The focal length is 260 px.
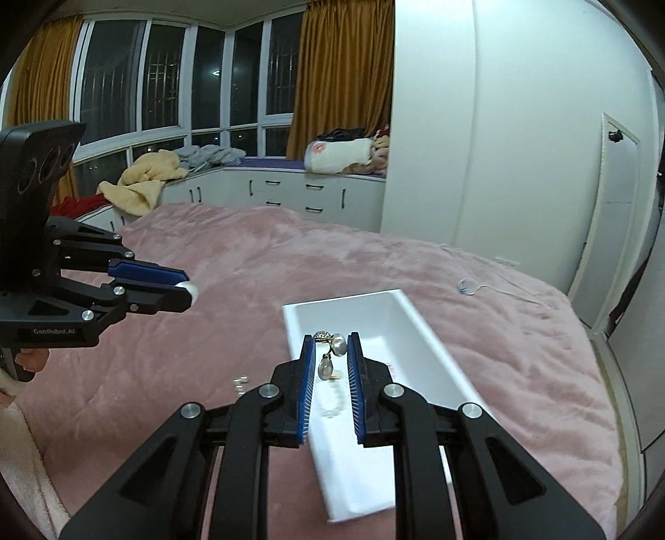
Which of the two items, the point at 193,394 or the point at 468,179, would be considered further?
the point at 468,179

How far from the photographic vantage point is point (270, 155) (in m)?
2.40

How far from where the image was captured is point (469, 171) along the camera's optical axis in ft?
3.35

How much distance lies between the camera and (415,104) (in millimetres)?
947

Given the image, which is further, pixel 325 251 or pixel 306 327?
pixel 325 251

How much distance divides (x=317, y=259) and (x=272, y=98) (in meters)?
2.38

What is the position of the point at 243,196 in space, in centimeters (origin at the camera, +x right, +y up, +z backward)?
(-73.4, 66.0, -197.0)

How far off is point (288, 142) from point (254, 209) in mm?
1637

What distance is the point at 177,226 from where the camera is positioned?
82.3 cm

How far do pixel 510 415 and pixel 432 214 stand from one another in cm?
107.2

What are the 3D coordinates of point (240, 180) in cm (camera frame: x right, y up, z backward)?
(-76.1, 79.4, -192.8)

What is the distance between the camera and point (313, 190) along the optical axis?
172.2 cm

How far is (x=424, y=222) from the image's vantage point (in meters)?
1.22

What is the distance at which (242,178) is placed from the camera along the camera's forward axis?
1.92 meters

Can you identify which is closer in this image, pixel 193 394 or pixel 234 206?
pixel 193 394

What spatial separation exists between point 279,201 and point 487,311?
1702mm

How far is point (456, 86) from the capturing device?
820mm
